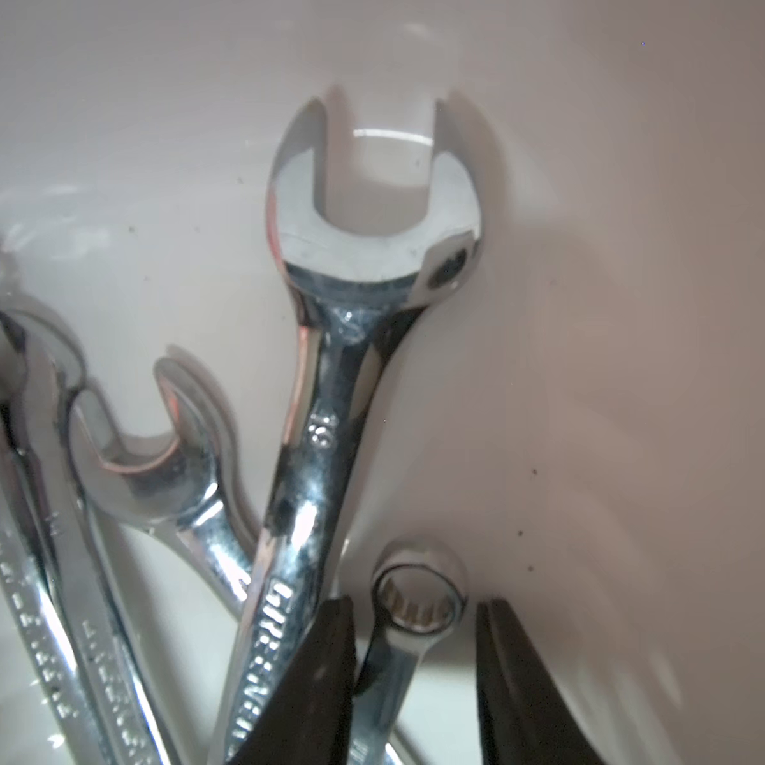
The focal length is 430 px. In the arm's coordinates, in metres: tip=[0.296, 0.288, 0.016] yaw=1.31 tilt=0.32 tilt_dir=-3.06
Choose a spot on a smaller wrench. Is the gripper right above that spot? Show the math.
Smaller wrench: at (421, 572)
Where the gripper would land: (427, 627)
Gap right in the picture ≈ -0.003 m
Gap up in the picture ≈ 0.010 m
Picture right, in the arm's axes = (cos(yaw), sin(yaw)) = (cos(1.31), sin(1.31)) = (0.258, 0.966)
Picture up, in the arm's axes = (-sin(yaw), cos(yaw)) = (-0.966, 0.258)
Move = gap right × picture right + gap up × picture up = -0.003 × (0.258, 0.966) + 0.010 × (-0.966, 0.258) = (-0.010, 0.000) m
Target = tip + move = (0.296, 0.288) + (-0.010, 0.000) = (0.286, 0.288) m
Distance to move = √((-0.010)² + 0.000²) = 0.010 m
Lined up (within 0.02 m)? 0.010 < 0.02, so yes
